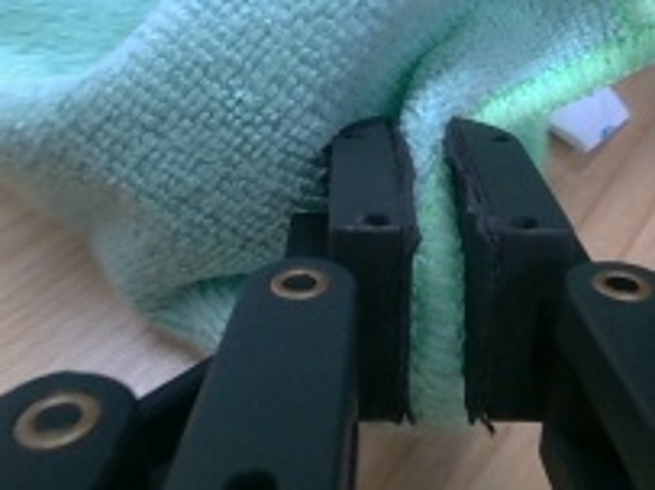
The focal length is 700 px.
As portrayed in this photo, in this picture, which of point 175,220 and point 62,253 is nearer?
point 175,220

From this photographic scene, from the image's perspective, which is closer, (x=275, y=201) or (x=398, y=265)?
(x=398, y=265)

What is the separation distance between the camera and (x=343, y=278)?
2.97 inches

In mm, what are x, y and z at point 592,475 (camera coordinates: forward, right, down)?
(74, 28, 24)

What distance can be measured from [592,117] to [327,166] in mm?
75

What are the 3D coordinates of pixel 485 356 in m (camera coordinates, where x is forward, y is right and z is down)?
(0.084, 0.019, 0.013)

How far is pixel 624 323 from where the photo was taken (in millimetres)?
67

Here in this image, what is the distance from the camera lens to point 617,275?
74 mm

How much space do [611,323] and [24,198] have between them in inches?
4.41

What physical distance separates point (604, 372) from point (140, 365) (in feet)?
0.252

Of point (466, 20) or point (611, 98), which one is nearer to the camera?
point (466, 20)

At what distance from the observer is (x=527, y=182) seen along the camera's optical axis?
8.9cm

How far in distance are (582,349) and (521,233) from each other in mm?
15

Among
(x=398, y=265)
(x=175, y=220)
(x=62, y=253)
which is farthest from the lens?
(x=62, y=253)

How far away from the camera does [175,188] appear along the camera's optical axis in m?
0.099

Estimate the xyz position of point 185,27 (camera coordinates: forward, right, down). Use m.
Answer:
(0.093, -0.019, -0.029)

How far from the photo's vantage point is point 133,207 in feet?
0.331

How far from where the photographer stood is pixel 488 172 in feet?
0.299

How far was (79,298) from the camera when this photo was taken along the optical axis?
131 mm

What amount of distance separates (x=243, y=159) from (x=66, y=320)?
5.2 centimetres

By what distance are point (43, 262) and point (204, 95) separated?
57 millimetres

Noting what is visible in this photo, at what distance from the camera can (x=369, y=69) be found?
10.1 centimetres

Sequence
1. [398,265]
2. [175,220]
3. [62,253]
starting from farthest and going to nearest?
[62,253] > [175,220] > [398,265]
